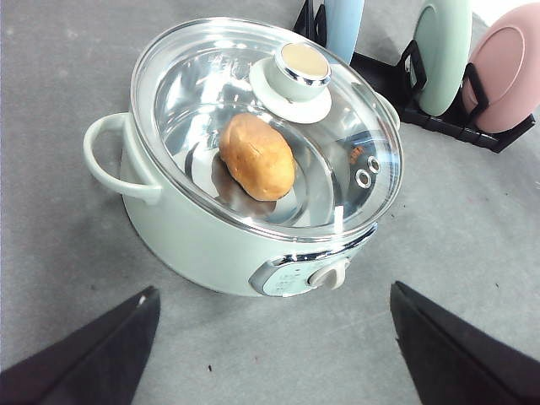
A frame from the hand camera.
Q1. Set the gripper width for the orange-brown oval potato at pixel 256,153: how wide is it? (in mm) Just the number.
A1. 86

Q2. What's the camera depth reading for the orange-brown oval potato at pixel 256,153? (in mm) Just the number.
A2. 353

